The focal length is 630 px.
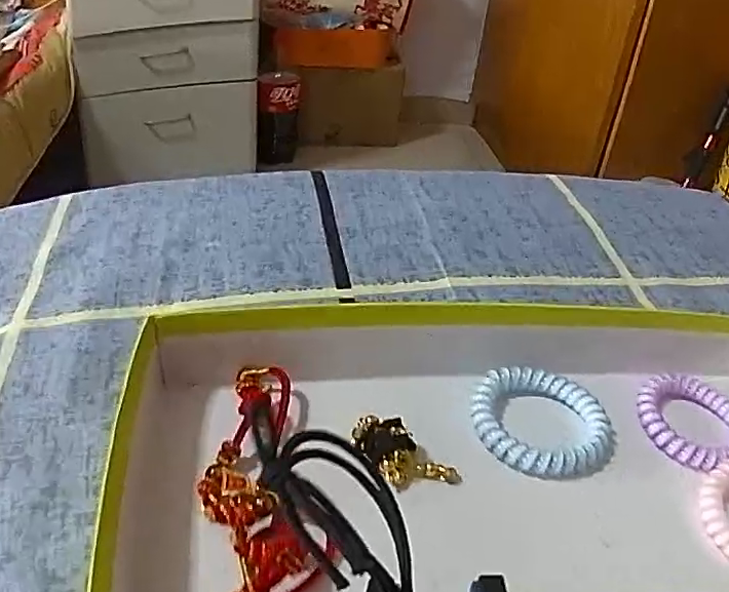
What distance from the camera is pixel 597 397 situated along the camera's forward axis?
0.236 m

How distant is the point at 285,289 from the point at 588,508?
165mm

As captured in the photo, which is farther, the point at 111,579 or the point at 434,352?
the point at 434,352

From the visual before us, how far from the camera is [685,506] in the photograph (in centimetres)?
20.3

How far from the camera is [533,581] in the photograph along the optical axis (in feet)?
0.581

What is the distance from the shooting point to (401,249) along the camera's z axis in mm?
324

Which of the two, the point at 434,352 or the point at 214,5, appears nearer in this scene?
the point at 434,352

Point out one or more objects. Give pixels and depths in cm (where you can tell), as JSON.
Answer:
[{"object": "red knotted charm", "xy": [258, 508], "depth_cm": 18.5}, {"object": "purple coil hair tie", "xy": [694, 419]}, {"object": "yellow-green tray", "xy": [114, 446], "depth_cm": 17.4}, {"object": "black cord necklace", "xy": [340, 508]}, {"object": "blue coil hair tie", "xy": [542, 424]}]

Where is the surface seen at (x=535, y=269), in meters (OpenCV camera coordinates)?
(0.088, -0.015, 0.321)

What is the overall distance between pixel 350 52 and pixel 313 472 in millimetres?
1457

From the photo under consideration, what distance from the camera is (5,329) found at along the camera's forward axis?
0.262 meters

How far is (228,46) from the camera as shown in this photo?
1208 millimetres

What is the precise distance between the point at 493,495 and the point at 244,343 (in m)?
0.106

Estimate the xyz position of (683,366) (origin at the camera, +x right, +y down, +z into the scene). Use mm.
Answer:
(144, 28, 261)

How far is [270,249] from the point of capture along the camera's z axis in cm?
31.8

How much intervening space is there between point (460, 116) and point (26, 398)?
1.772 meters

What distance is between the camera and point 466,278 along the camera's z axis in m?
0.308

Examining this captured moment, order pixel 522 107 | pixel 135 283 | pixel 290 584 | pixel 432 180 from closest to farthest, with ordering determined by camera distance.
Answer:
pixel 290 584 < pixel 135 283 < pixel 432 180 < pixel 522 107
